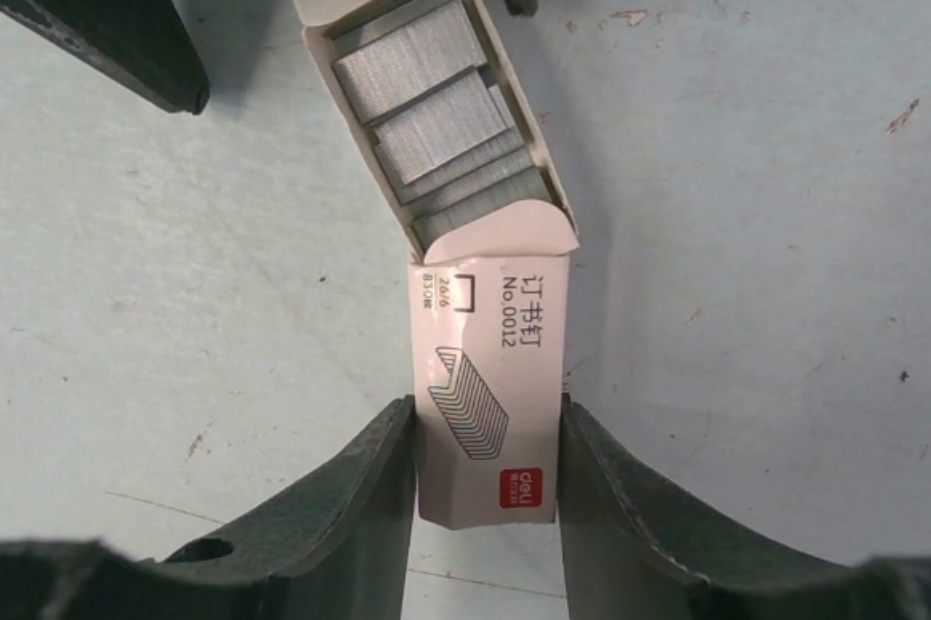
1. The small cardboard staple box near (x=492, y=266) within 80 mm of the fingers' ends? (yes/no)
yes
